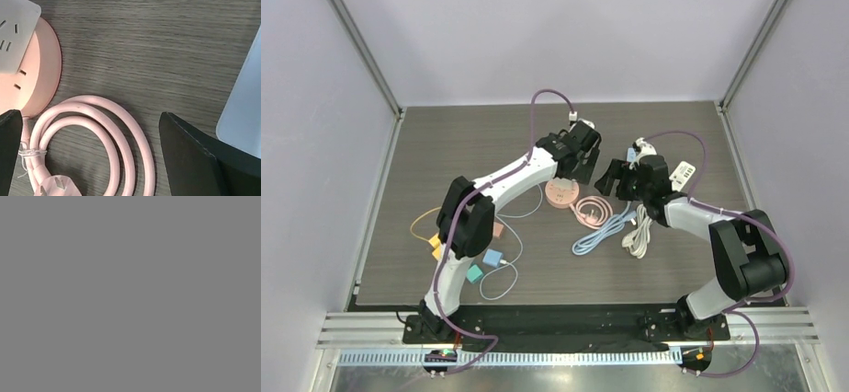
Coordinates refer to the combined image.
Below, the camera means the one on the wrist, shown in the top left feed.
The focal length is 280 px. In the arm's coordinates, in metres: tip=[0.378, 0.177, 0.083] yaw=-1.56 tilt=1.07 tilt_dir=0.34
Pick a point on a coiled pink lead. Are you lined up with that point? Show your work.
Coiled pink lead: at (87, 101)
Going straight down, the gripper lands at: (133, 118)
Offset right in the image: about -0.039 m
Offset up in the image: about 0.013 m
Image right, in the arm's axes = (cos(yaw), sin(yaw)) = (cos(-1.56), sin(-1.56)) = (0.011, -1.000)
Image up, in the arm's axes = (-sin(yaw), cos(yaw)) = (1.000, 0.011)
Move = offset right * image right + offset up * image up = -0.039 * (0.011, -1.000) + 0.013 * (1.000, 0.011) = (0.013, 0.039) m
Goal = tip + move = (0.378, 0.177) + (0.013, 0.039) = (0.391, 0.216) m
Length of the move = sqrt(0.013^2 + 0.039^2) = 0.041 m
Lined up (within 0.02 m)? 0.041 >= 0.02, so no
